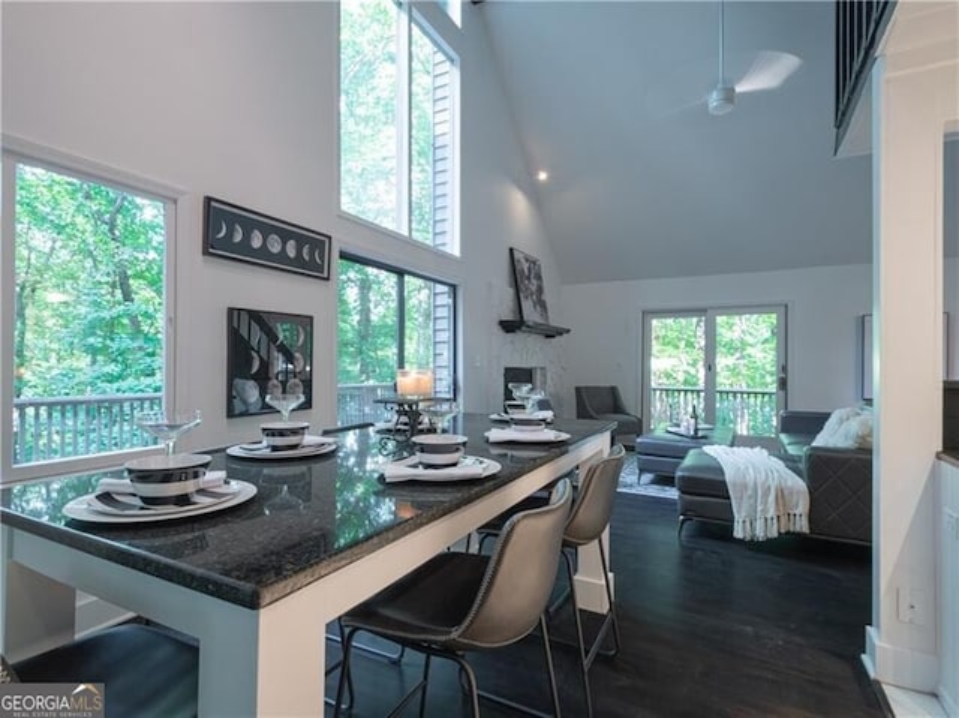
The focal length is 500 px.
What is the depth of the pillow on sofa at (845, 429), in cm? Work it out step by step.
Endpoints: (811, 444), (872, 444)
Physical size ≈ 40.0 cm
Size in pixels = 872 - 811 = 61 px
Distance = focal length * physical size / size in pixels = 500 * 40.0 / 61 = 327.9 cm
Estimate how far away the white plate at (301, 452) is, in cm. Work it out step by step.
Endpoints: (228, 456), (337, 443)
Physical size ≈ 34.3 cm
Size in pixels = sqrt((337 - 228)^2 + (456 - 443)^2) = 110 px
Distance = focal length * physical size / size in pixels = 500 * 34.3 / 110 = 155.9 cm
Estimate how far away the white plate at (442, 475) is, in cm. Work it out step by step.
Endpoints: (380, 471), (501, 467)
Physical size ≈ 29.0 cm
Size in pixels = sqrt((501 - 380)^2 + (471 - 467)^2) = 121 px
Distance = focal length * physical size / size in pixels = 500 * 29.0 / 121 = 119.8 cm
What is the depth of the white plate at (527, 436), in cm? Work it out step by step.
Endpoints: (484, 435), (570, 436)
Physical size ≈ 31.4 cm
Size in pixels = sqrt((570 - 484)^2 + (436 - 435)^2) = 86 px
Distance = focal length * physical size / size in pixels = 500 * 31.4 / 86 = 182.6 cm
